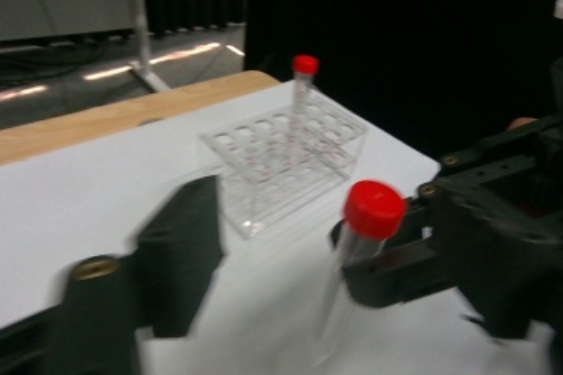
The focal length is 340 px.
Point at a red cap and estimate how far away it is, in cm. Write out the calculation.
Pixel: (374, 208)
Opposite edges: (347, 198), (401, 221)
Size in pixels = √((401 - 347)² + (221 - 198)²) = 59 px
Real size ≈ 2.0 cm
Distance from the camera = focal length · real size / size in pixels = 340 · 2.0 / 59 = 11.5 cm
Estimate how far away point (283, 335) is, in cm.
25.6
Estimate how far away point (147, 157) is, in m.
0.378
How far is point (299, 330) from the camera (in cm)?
26.0
